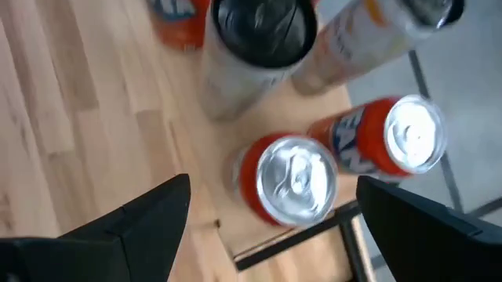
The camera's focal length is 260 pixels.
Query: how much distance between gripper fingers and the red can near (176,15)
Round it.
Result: Close to 0.16 metres.
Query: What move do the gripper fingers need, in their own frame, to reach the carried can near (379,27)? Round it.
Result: It needs 0.07 metres to the right, 0.07 metres up and 0.08 metres forward.
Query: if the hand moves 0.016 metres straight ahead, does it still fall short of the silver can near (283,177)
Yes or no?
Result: yes
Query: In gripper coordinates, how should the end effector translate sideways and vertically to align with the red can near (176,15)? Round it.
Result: In the gripper's frame, pointing the fingers straight at the red can near (176,15) calls for a shift of 0.07 metres to the left and 0.08 metres up.
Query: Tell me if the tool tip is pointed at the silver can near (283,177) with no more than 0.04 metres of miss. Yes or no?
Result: yes
